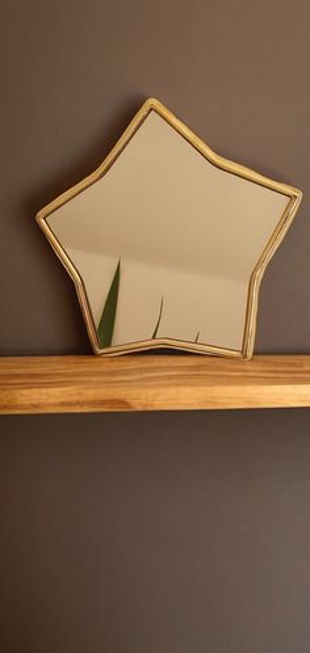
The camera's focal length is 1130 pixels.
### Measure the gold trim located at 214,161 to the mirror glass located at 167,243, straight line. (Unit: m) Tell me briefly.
Approximately 0.097 metres.

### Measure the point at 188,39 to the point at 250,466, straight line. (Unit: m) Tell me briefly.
Approximately 0.465 metres.

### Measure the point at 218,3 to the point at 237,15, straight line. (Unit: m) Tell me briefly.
Approximately 0.023 metres.

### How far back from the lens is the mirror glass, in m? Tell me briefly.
1.169 metres.

